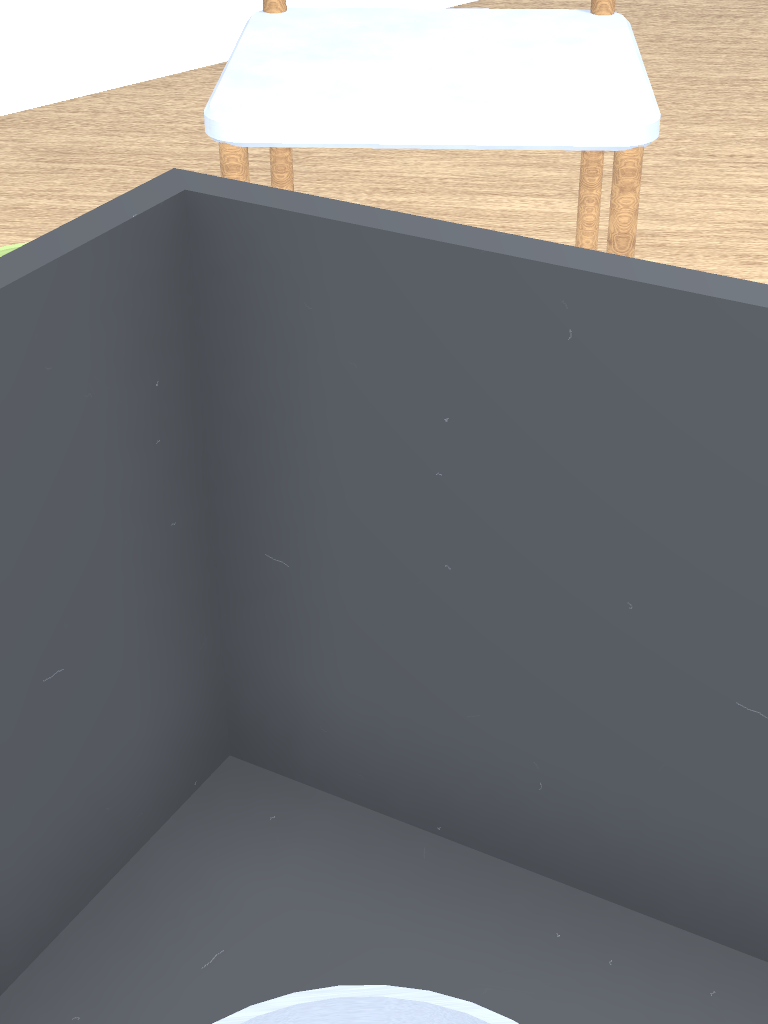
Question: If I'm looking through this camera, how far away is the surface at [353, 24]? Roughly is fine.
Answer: 1713 millimetres, roughly.

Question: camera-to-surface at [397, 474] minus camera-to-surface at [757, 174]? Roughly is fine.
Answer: About -2270 millimetres.

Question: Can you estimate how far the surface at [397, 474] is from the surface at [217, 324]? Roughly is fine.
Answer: Around 55 millimetres, point to point.

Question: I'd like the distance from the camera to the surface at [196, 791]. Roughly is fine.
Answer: That's 417 millimetres.

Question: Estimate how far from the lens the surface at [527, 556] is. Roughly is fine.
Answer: That's 342 millimetres.

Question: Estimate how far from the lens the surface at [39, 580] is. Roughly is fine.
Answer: About 330 millimetres.

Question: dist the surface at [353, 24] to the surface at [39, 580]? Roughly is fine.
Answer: Around 1495 millimetres, point to point.

